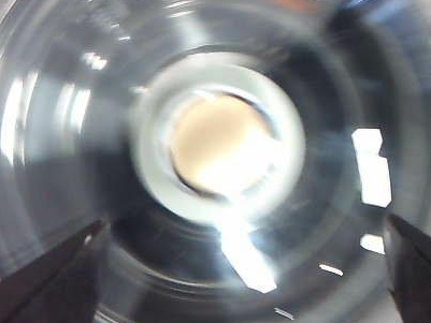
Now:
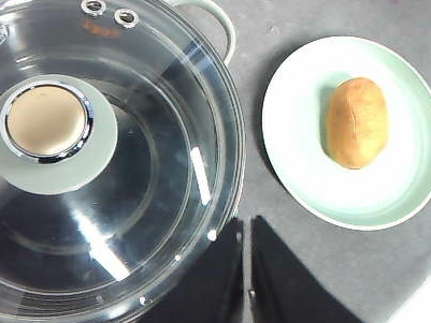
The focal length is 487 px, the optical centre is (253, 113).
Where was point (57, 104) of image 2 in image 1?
[237, 124]
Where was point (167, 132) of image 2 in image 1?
[333, 110]
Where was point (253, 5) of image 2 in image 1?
out of view
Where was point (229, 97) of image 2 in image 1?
out of view
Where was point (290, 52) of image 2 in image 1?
out of view
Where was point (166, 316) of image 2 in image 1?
on the gripper
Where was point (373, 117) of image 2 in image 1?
out of view
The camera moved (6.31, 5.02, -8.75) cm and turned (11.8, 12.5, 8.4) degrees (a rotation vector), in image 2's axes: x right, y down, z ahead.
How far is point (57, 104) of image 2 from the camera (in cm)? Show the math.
Same point in image 1: (237, 124)
Lens distortion: small
Corrected for the turn = (237, 124) rotated by (-11.8, -12.5, -8.4) degrees = (136, 239)
Disparity in y = 239 - 104 = 135 px
Pixels from centre = 239 - 113 = 126 px
Depth = (focal length * move down - pixels from centre * move ahead) / disparity = (487 * 5.02 - 126 * (-8.75)) / 135 = (2444.74 - (-1102.5)) / 135 = 3547.24 / 135 = 26.3 cm
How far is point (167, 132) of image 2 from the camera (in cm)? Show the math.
Same point in image 1: (333, 110)
Lens distortion: small
Corrected for the turn = (333, 110) rotated by (-11.8, -12.5, -8.4) degrees = (233, 207)
Disparity in y = 207 - 132 = 75 px
Pixels from centre = 207 - 113 = 94 px
Depth = (focal length * move down - pixels from centre * move ahead) / disparity = (487 * 5.02 - 94 * (-8.75)) / 75 = (2444.74 - (-822.5)) / 75 = 3267.24 / 75 = 43.6 cm
